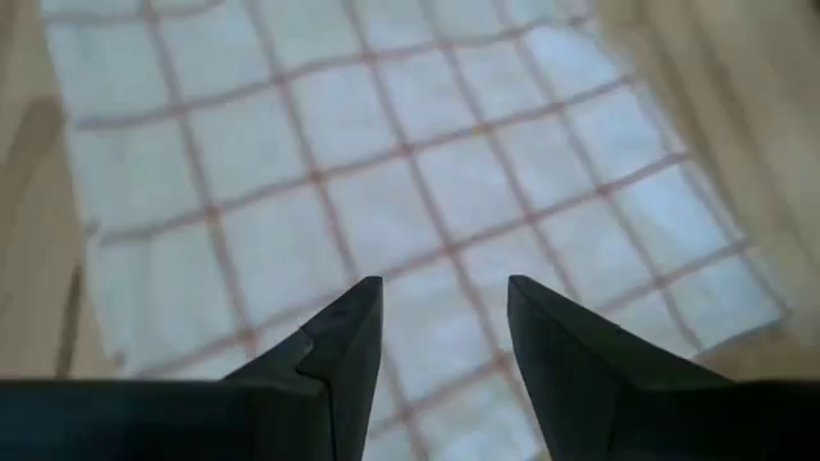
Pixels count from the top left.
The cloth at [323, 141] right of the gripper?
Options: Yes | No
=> No
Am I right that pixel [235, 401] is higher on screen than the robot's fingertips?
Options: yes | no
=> no
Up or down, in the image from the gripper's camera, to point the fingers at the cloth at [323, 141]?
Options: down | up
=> up
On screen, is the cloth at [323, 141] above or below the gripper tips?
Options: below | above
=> above
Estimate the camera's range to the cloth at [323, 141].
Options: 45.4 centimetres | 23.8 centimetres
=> 23.8 centimetres
